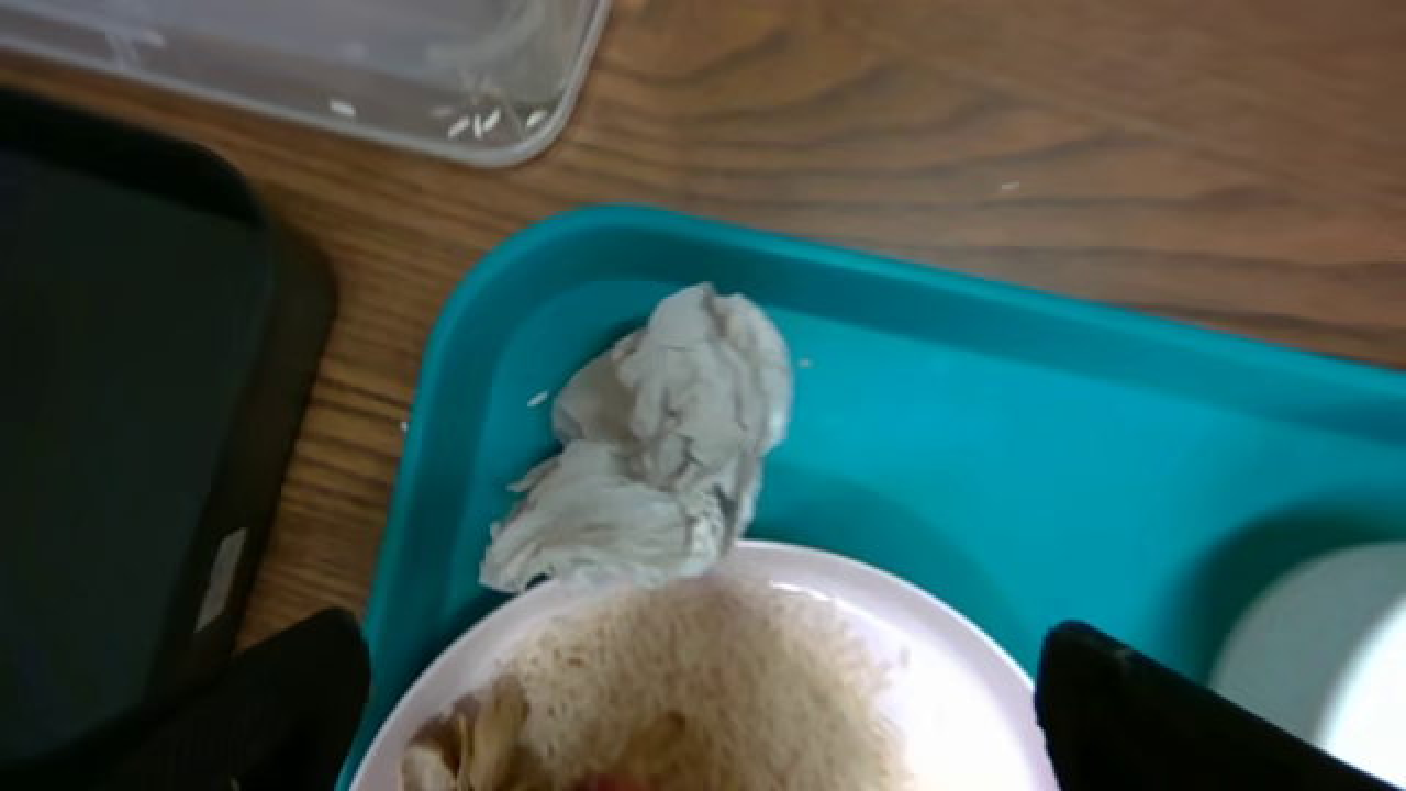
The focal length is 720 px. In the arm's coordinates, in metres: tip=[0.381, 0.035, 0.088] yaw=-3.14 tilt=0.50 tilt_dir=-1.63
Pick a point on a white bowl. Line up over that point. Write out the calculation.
White bowl: pixel (958, 706)
Going straight down, the gripper lands at: (691, 572)
Gap right in the picture ~ 0.068 m
Gap up in the picture ~ -0.039 m
Picture right, in the arm's axes = (cos(yaw), sin(yaw)) = (cos(-3.14), sin(-3.14)) = (-1.000, -0.002)
Picture up, in the arm's axes = (-sin(yaw), cos(yaw)) = (0.002, -1.000)
Move = gap right * picture right + gap up * picture up = 0.068 * (-1.000, -0.002) + (-0.039) * (0.002, -1.000) = (-0.068, 0.039) m
Goal = tip + move = (0.381, 0.035) + (-0.068, 0.039) = (0.313, 0.074) m
Distance to move = sqrt((-0.068)**2 + 0.039**2) = 0.078 m
Lined up before the move (within 0.02 m)? 0.078 >= 0.02, so no
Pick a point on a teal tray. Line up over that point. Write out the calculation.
Teal tray: pixel (1070, 458)
Going straight down, the gripper lands at: (691, 572)
Gap right in the picture ~ 0.099 m
Gap up in the picture ~ 0.023 m
Picture right, in the arm's axes = (cos(yaw), sin(yaw)) = (cos(-3.14), sin(-3.14)) = (-1.000, -0.002)
Picture up, in the arm's axes = (-sin(yaw), cos(yaw)) = (0.002, -1.000)
Move = gap right * picture right + gap up * picture up = 0.099 * (-1.000, -0.002) + 0.023 * (0.002, -1.000) = (-0.099, -0.023) m
Goal = tip + move = (0.381, 0.035) + (-0.099, -0.023) = (0.282, 0.012) m
Distance to move = sqrt((-0.099)**2 + (-0.023)**2) = 0.102 m
Lined up before the move (within 0.02 m)? 0.102 >= 0.02, so no
